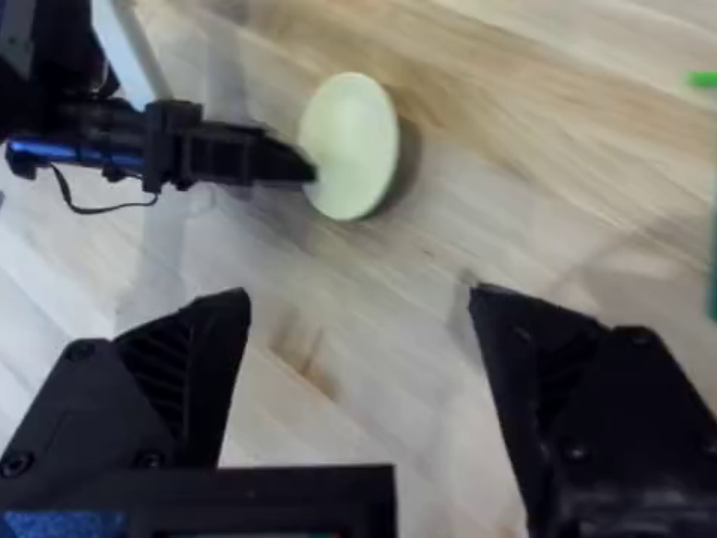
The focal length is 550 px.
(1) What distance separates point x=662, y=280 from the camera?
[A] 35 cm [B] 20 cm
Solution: [A]
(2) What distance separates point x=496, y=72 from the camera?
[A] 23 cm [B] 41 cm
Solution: [B]
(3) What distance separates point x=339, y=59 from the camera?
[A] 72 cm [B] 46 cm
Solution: [B]
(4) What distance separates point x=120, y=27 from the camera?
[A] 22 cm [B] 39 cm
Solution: [B]
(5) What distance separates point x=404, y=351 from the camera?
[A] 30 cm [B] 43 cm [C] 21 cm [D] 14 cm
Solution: [B]
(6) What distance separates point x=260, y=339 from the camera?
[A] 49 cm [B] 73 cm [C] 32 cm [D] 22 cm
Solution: [A]
